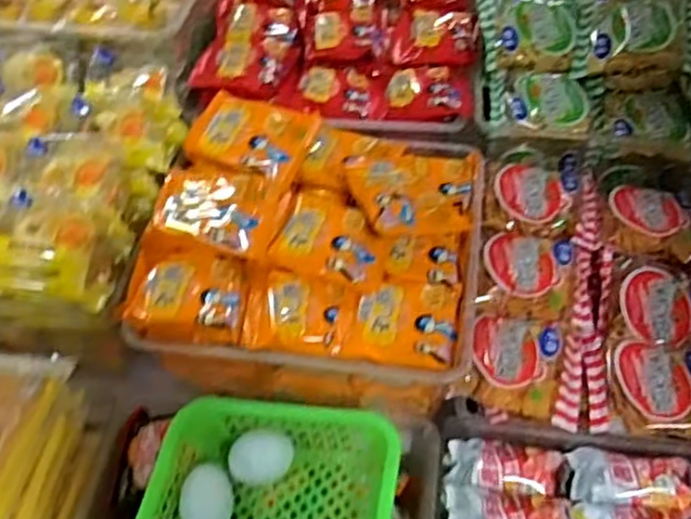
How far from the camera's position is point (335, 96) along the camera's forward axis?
839 mm

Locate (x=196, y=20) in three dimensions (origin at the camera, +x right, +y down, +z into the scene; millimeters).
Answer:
(-175, -281, 876)

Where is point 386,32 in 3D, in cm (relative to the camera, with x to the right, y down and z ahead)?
(5.2, -28.1, 90.8)

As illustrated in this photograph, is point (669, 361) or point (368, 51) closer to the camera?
point (669, 361)

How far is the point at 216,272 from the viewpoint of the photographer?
65.4 cm

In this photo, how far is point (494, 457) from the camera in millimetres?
647

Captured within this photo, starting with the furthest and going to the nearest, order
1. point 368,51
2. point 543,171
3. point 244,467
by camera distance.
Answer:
1. point 368,51
2. point 543,171
3. point 244,467

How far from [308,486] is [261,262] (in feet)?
0.664

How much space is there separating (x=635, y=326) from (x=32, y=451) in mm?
572

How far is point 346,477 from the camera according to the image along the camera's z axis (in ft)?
2.048

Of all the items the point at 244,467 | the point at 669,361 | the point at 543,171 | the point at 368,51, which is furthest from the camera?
the point at 368,51

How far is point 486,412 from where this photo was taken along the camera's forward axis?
667 millimetres

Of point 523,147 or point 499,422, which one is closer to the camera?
point 499,422

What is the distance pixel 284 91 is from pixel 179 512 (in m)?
0.467

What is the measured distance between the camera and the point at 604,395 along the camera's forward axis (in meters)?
0.659

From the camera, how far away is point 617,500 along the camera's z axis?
0.613m

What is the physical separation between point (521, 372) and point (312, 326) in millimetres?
201

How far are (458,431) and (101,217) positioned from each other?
14.80 inches

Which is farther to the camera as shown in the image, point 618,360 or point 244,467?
point 618,360

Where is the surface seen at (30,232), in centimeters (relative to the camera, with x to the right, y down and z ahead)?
(-25.9, -2.2, 60.9)

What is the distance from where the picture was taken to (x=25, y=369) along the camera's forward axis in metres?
0.643

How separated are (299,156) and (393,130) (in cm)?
13.3

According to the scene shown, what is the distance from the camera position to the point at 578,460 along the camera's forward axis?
649 mm
